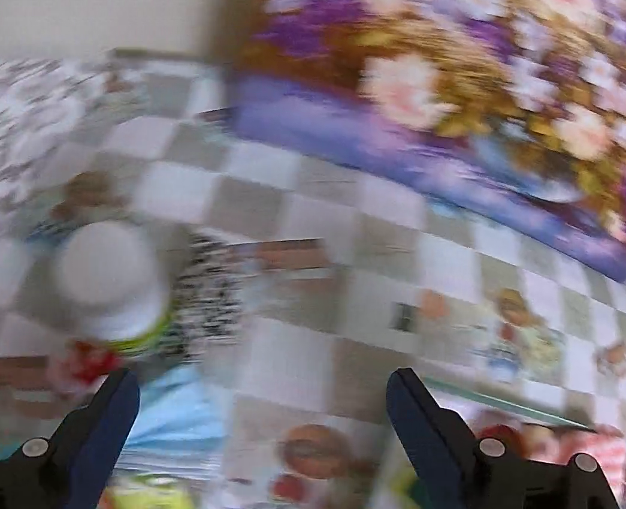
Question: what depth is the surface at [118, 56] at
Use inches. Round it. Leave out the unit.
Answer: 13

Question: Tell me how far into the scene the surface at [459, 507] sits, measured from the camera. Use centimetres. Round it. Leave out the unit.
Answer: 6

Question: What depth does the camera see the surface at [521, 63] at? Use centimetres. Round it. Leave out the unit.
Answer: 27

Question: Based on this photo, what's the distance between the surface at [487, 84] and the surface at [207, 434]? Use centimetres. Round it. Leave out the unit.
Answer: 37

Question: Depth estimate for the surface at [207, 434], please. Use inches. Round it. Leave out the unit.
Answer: 8

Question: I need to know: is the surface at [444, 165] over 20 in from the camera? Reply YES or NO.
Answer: NO

